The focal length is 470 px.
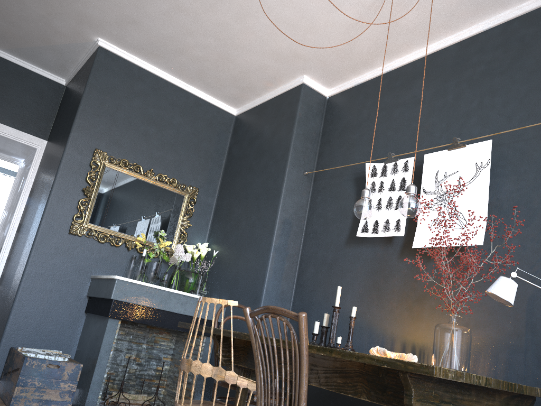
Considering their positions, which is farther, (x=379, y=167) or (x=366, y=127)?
(x=366, y=127)

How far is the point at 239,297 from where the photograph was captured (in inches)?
153

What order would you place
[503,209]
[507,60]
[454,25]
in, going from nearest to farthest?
[503,209] < [507,60] < [454,25]

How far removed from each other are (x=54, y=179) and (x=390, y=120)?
2752 millimetres

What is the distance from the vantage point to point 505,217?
261 cm

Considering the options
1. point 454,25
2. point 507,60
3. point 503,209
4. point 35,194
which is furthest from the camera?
point 35,194

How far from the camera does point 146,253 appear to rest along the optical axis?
4.21 meters

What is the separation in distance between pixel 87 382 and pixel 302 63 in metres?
3.01

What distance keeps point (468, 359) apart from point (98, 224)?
304 cm

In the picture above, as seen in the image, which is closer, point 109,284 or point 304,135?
point 109,284

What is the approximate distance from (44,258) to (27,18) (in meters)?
2.12

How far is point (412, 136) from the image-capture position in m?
3.35

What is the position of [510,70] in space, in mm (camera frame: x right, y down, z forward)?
(1480, -865, 2887)

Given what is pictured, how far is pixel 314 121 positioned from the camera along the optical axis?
4.19m

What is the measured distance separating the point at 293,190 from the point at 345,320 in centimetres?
120

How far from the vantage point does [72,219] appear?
390 centimetres

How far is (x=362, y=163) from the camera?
352 centimetres

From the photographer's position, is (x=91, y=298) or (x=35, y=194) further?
(x=35, y=194)

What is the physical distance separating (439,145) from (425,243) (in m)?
0.73

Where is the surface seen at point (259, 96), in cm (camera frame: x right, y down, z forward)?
(-11, -113, 464)

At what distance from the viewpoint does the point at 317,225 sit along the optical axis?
3.87m

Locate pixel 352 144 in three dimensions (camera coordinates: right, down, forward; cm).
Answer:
(67, -54, 384)

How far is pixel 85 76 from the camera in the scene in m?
4.25
